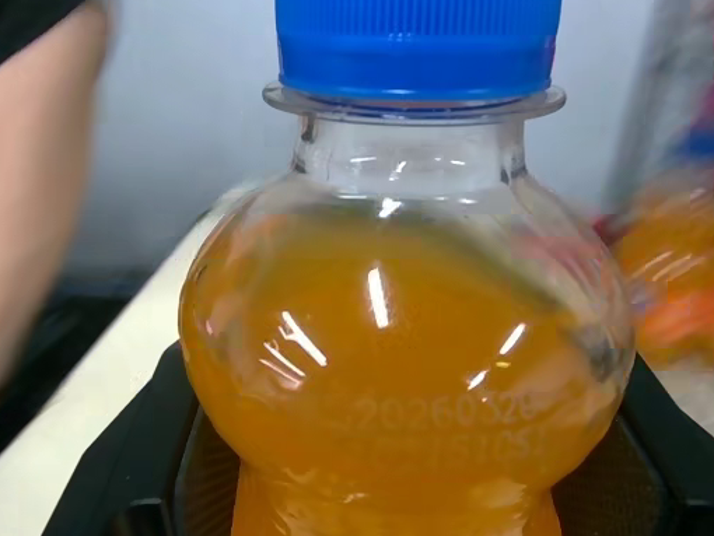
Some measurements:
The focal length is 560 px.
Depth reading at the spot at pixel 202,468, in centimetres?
Approximately 6.4 cm.
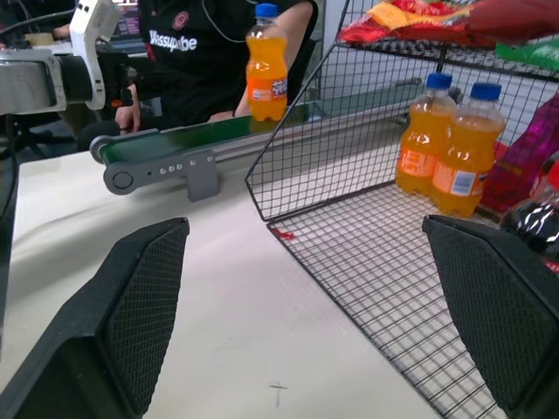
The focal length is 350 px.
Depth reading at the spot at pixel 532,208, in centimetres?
Approximately 23.9 cm.
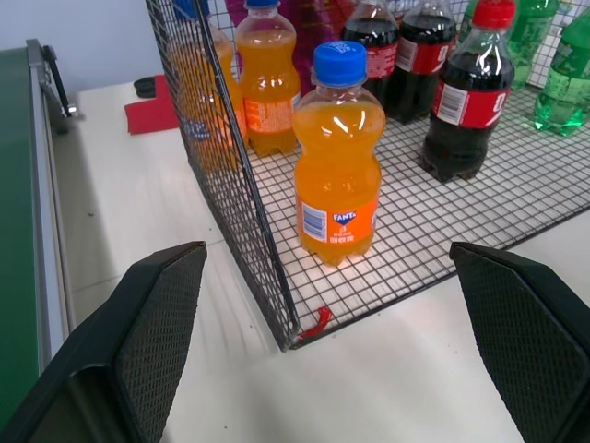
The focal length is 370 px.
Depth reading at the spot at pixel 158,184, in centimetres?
Approximately 37.9 cm.
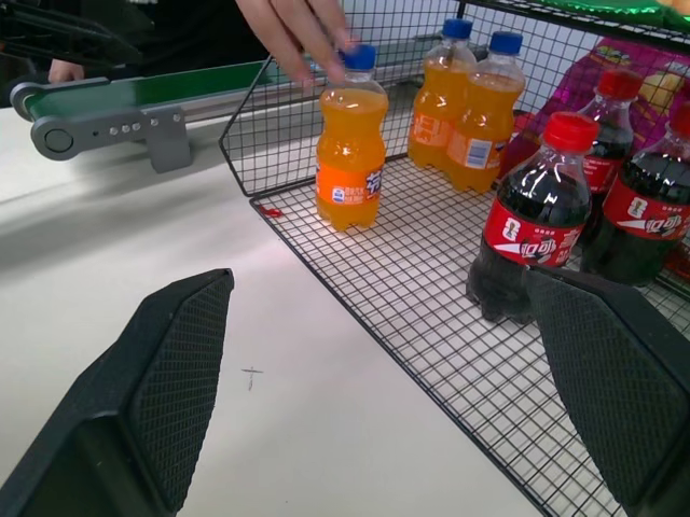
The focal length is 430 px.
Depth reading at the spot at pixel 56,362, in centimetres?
Approximately 27.6 cm.
